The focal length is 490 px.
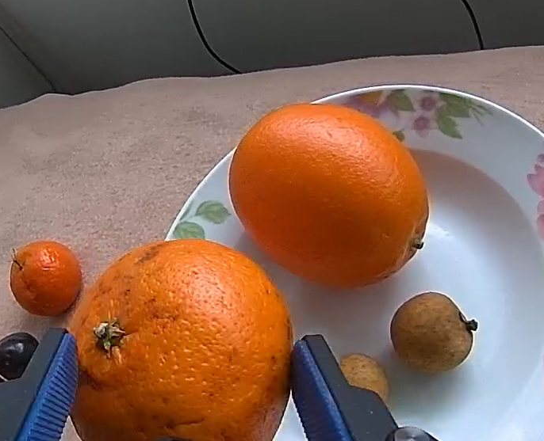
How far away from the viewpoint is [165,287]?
0.114 meters

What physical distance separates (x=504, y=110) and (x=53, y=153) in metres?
0.284

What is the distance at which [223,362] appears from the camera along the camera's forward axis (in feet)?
0.353

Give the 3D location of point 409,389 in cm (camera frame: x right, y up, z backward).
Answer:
(5.2, -6.1, -16.8)

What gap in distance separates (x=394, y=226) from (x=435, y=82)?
0.126 m

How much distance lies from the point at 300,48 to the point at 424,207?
1.031ft

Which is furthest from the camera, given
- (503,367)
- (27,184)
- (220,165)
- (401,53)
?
(401,53)

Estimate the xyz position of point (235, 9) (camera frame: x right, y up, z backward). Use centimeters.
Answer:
(-2.7, 18.8, -40.7)

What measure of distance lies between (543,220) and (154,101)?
9.60 inches

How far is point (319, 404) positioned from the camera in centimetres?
9.7

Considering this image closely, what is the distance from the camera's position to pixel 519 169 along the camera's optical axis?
176 millimetres

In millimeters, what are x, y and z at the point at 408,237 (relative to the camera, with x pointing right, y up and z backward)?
(46, -6, -159)

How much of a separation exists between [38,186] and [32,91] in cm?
31.3

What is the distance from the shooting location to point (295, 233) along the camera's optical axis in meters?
0.167

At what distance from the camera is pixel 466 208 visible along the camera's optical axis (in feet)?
0.626

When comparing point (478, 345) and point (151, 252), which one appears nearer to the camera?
point (151, 252)

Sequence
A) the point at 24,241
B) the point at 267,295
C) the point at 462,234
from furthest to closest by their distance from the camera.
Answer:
the point at 24,241 → the point at 462,234 → the point at 267,295

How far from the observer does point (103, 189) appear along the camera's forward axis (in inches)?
10.98

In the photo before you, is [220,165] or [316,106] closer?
[316,106]

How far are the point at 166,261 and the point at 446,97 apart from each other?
5.55 inches

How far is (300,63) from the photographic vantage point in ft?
1.471

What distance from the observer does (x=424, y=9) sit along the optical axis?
363 millimetres

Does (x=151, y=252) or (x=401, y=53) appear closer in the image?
(x=151, y=252)
